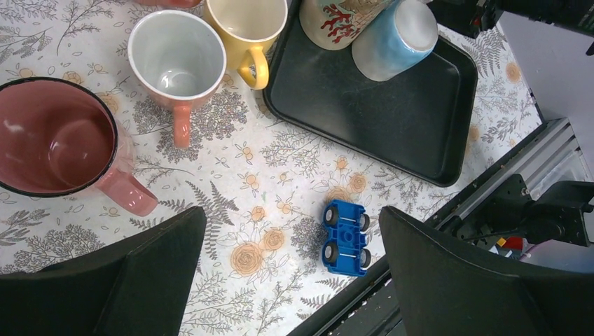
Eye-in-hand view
How far to go forward till I'm level with the tall mug at (248, 21), in centimeters?
28.9 centimeters.

What about the black tray at (398, 119), within 50 centimeters of the jaw tips? True or false?
True.

Compute the distance from the fingertips to the light blue mug at (396, 41). Answer in centimeters.
31.6 centimeters.

do i go right to grab the tall mug at (248, 21)? True or false?
False.

